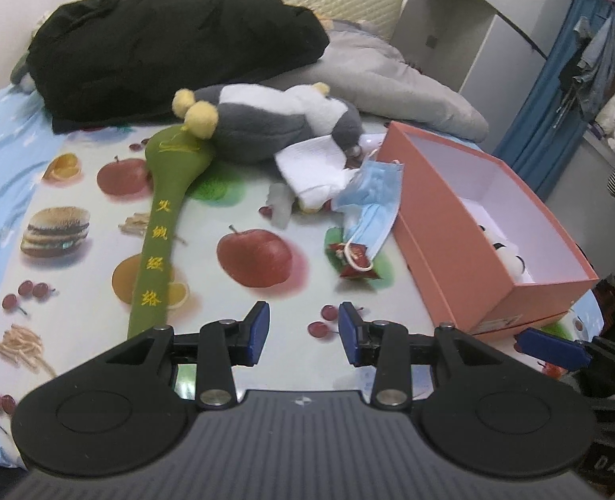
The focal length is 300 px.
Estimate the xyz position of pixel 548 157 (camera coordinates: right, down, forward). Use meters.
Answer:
(1.861, -0.692, 1.653)

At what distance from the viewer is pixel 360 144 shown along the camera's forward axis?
52.7cm

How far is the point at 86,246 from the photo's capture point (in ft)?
0.861

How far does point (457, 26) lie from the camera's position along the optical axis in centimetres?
148.9

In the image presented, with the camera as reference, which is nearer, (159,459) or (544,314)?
(159,459)

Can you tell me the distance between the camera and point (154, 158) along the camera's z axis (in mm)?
333

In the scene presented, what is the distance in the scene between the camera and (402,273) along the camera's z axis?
37.9 cm

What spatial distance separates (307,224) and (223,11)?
1.620ft

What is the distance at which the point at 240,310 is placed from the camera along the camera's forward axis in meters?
0.276

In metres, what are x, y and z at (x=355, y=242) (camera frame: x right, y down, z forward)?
(0.060, -0.009, 0.371)

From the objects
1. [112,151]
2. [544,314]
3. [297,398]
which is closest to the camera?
[297,398]

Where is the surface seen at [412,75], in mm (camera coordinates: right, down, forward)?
(484, -795, 1142)

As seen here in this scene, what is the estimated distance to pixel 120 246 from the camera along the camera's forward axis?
279mm

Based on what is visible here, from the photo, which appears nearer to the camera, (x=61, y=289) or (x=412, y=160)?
(x=61, y=289)

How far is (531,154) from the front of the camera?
1788 millimetres

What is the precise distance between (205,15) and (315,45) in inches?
9.69

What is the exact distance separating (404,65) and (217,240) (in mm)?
1432

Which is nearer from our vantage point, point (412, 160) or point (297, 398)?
point (297, 398)

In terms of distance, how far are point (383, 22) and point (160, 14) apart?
1743mm

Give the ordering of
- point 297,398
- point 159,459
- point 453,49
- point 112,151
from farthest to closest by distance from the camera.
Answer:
point 453,49
point 112,151
point 297,398
point 159,459

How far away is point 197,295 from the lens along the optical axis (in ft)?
0.896

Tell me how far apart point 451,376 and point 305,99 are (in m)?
0.469

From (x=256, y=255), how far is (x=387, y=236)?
0.197m
